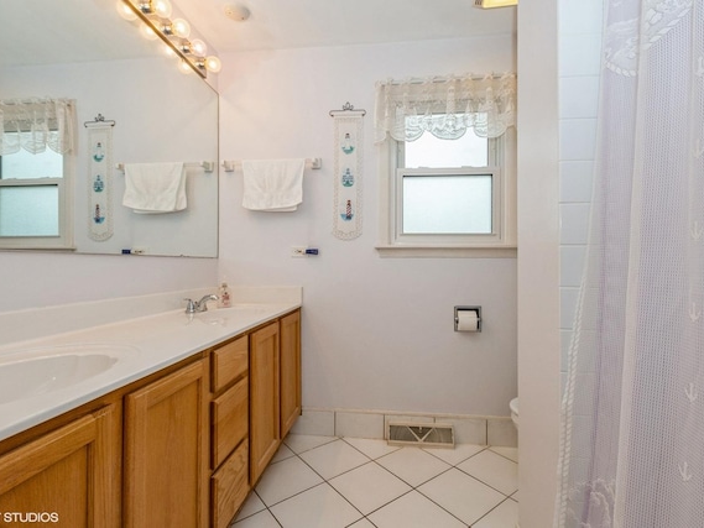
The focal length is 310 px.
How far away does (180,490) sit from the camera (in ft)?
2.84

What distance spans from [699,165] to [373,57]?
186 cm

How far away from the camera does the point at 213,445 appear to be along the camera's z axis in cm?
102

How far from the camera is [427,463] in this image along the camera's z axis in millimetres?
1653

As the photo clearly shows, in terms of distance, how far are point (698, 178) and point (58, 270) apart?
1.70 metres

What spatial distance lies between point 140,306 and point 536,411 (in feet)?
5.31

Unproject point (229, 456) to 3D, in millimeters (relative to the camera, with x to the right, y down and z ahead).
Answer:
(-438, 691, 1117)

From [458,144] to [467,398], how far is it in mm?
1550

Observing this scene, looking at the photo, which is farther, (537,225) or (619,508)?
(537,225)

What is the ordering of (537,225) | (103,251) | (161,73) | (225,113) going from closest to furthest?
(537,225), (103,251), (161,73), (225,113)

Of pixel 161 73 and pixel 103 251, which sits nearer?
pixel 103 251

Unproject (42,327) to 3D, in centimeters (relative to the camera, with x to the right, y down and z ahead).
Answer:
(-102, 21, 103)

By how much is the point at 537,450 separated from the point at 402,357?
3.15 ft

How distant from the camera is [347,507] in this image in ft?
4.39

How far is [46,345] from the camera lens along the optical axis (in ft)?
3.18

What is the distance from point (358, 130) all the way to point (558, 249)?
4.67 feet

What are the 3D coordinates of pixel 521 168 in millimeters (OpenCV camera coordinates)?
(621, -349, 1138)

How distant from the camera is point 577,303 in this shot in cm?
76

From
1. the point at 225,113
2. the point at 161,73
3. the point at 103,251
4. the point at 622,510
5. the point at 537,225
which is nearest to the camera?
the point at 622,510

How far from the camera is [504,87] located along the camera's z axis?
176cm

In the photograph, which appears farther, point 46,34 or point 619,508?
point 46,34

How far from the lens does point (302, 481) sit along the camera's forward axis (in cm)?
150

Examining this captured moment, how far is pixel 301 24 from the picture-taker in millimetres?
1772
